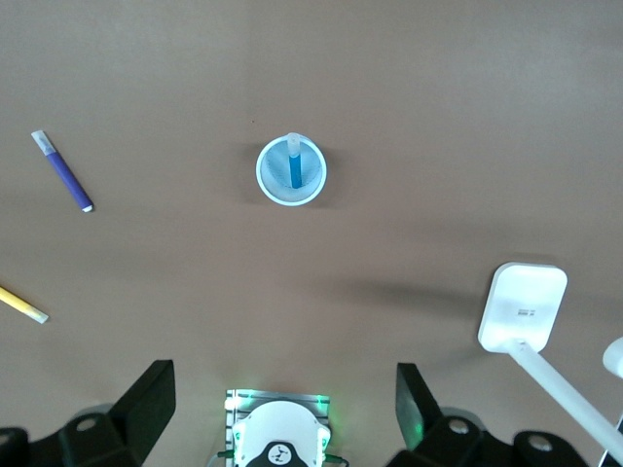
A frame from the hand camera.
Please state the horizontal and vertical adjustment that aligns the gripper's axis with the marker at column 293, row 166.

left 1.4 centimetres; up 11.2 centimetres

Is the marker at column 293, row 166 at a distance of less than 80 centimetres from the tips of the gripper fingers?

yes

